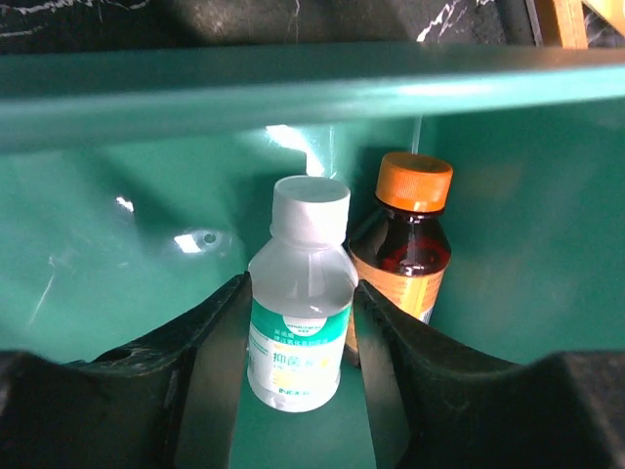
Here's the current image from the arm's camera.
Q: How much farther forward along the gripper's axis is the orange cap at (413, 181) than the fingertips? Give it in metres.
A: 0.029 m
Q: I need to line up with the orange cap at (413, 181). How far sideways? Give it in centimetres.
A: Right: 4.3 cm
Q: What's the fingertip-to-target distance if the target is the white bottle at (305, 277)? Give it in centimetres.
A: 1.2 cm
